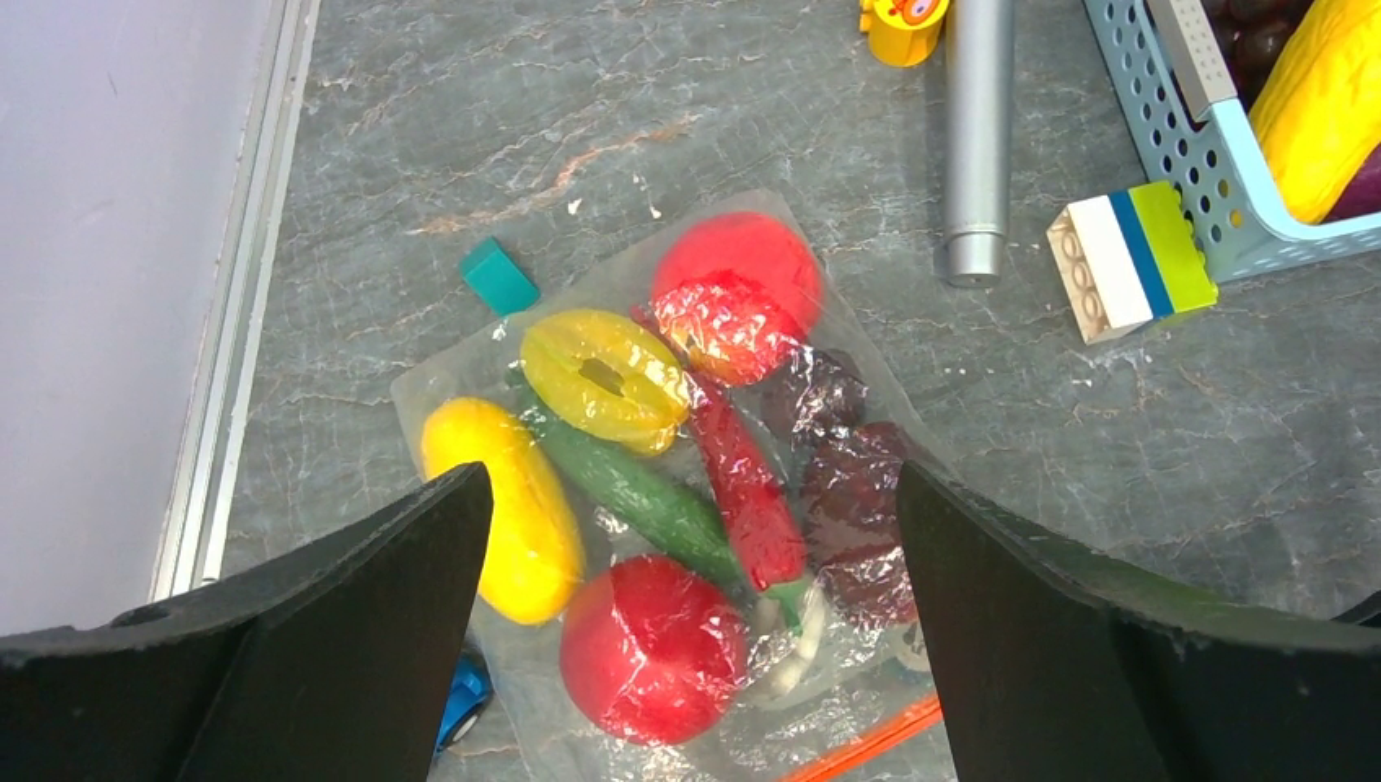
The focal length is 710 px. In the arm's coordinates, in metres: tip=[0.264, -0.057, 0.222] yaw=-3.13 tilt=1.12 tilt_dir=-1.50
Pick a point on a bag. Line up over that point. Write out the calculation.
Bag: at (678, 411)
Where the gripper would land: (739, 522)
Offset right in the image ~ -0.027 m
Offset up in the image ~ 0.050 m
Image right, in the arm's axes = (cos(yaw), sin(yaw)) = (cos(-3.13), sin(-3.13)) = (-1.000, -0.012)
Image up, in the arm's axes = (-sin(yaw), cos(yaw)) = (0.012, -1.000)
Move = offset right * image right + offset up * image up = -0.027 * (-1.000, -0.012) + 0.050 * (0.012, -1.000) = (0.028, -0.050) m
New position = tip + move = (0.264, -0.057) + (0.028, -0.050) = (0.292, -0.107) m
Distance to move = sqrt(0.028**2 + (-0.050)**2) = 0.057 m
Lined up already (within 0.02 m)? 0.057 >= 0.02, so no
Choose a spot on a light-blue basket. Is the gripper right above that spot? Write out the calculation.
Light-blue basket: at (1158, 44)
Where the gripper would land: (739, 522)
Offset right in the image ~ 0.198 m
Offset up in the image ~ 0.214 m
Image right, in the arm's axes = (cos(yaw), sin(yaw)) = (cos(-3.13), sin(-3.13)) = (-1.000, -0.012)
Image up, in the arm's axes = (-sin(yaw), cos(yaw)) = (0.012, -1.000)
Move = offset right * image right + offset up * image up = 0.198 * (-1.000, -0.012) + 0.214 * (0.012, -1.000) = (-0.195, -0.216) m
New position = tip + move = (0.264, -0.057) + (-0.195, -0.216) = (0.069, -0.273) m
Distance to move = sqrt((-0.195)**2 + (-0.216)**2) = 0.291 m
Lined up (within 0.02 m)? 0.291 >= 0.02, so no
